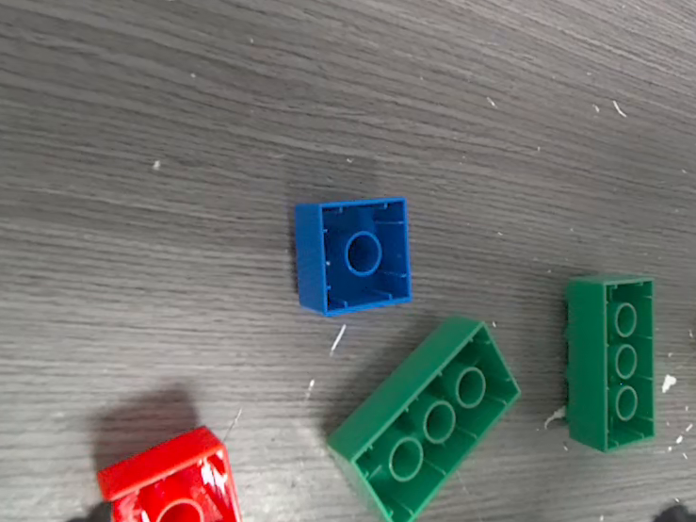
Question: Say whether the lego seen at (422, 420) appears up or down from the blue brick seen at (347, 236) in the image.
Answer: Down.

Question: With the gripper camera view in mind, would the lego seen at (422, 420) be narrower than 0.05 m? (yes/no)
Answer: Yes.

